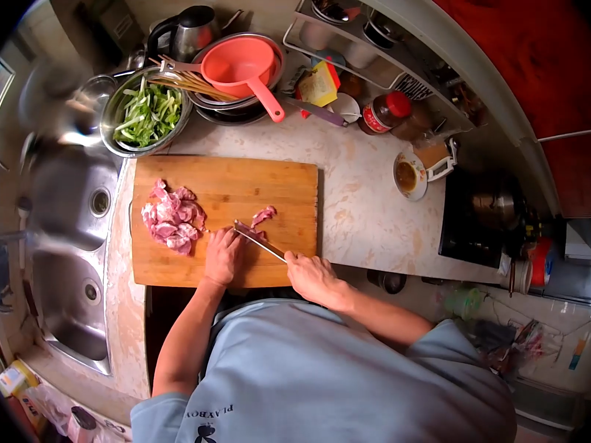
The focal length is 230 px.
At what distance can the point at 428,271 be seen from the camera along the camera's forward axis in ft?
2.232

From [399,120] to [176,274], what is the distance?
2.291 ft

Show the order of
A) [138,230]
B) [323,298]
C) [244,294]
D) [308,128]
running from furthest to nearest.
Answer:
[244,294], [308,128], [138,230], [323,298]

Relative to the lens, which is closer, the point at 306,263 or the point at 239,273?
the point at 306,263

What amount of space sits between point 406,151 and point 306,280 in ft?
1.757

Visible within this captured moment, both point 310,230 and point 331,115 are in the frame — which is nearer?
point 310,230

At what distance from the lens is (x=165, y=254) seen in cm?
45.4

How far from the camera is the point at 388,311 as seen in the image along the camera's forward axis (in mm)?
352

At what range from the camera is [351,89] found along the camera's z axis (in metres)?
0.679

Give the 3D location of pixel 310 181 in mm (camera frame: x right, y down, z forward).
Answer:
(36, -95, 540)

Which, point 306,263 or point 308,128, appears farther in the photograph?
point 308,128

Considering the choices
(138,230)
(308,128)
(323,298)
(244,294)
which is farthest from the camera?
(244,294)

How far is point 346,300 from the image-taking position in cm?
36.9

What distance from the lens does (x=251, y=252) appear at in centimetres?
50.9

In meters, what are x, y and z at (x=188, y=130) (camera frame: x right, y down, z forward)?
(-0.268, -0.226, 0.489)

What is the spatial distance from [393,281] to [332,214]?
0.829 meters

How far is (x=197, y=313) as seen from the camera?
37.4 centimetres

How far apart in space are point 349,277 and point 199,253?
1.109m

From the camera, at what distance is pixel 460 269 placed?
0.708m

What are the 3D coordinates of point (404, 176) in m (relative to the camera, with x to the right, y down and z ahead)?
(0.353, -0.146, 0.667)

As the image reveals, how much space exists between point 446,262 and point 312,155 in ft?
2.043

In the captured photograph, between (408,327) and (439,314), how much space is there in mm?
1333

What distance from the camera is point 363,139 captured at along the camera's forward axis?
24.52 inches
